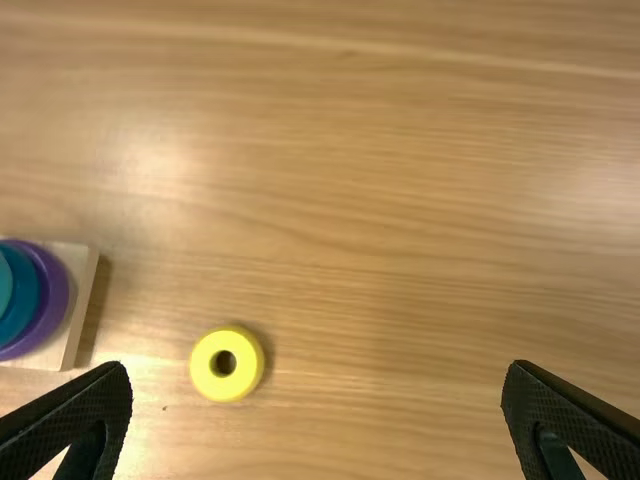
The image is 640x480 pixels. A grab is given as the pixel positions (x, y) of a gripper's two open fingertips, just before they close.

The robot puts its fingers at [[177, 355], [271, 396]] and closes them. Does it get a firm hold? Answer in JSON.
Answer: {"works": true}

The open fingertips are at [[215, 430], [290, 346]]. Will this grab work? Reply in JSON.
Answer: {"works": false, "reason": "slips"}

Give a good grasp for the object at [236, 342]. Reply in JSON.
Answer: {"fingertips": [[215, 313], [245, 413]]}

